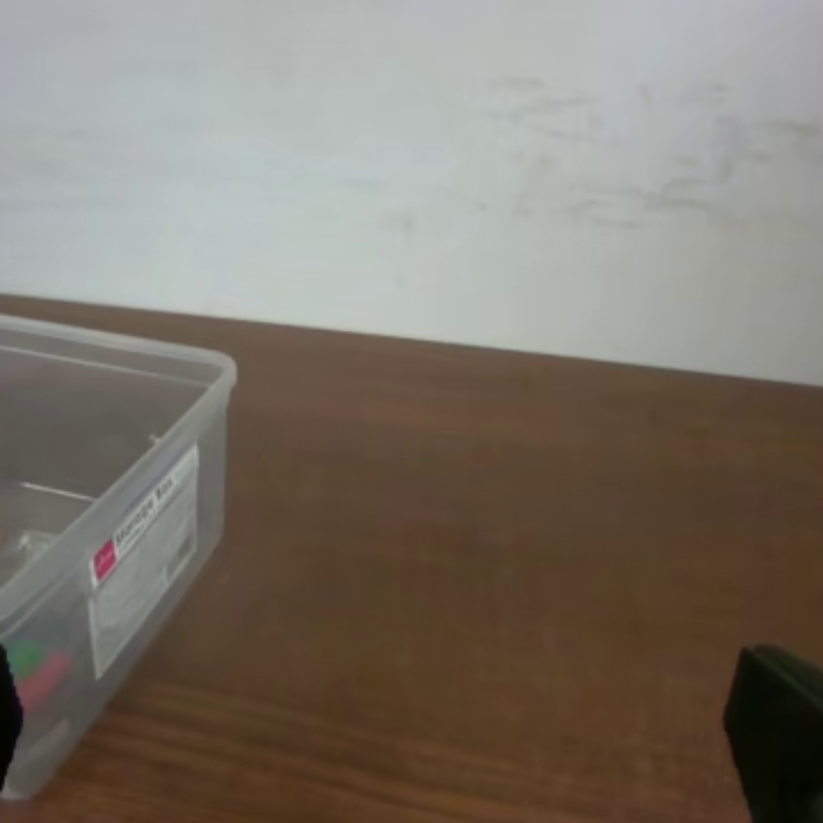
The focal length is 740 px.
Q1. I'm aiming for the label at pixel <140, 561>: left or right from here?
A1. Left

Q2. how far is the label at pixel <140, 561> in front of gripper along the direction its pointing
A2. 16.6 centimeters

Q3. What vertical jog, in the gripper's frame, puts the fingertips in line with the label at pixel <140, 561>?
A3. Down by 10.3 centimeters

